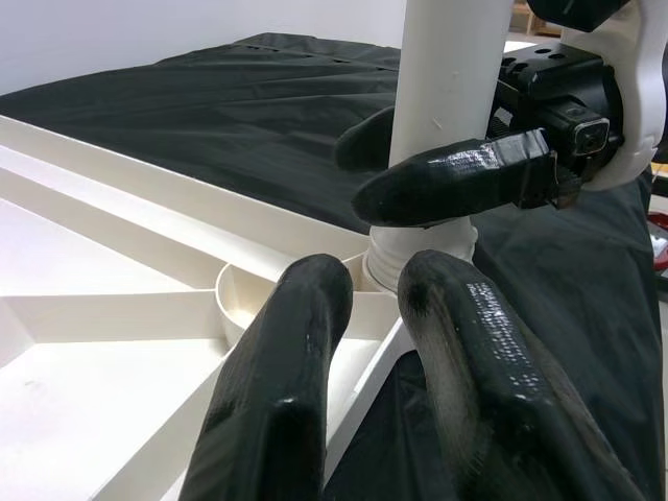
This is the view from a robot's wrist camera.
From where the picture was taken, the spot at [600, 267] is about 25.3 centimetres away.
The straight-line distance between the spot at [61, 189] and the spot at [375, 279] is 22.8 centimetres.
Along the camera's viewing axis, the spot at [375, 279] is 19.9 centimetres out.
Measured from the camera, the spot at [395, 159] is 16.6 centimetres away.
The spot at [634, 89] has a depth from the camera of 14.8 centimetres.
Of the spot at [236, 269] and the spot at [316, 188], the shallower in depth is the spot at [236, 269].
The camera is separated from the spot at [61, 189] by 28.6 centimetres.
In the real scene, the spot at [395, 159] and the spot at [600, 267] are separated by 16.7 centimetres, point to point.
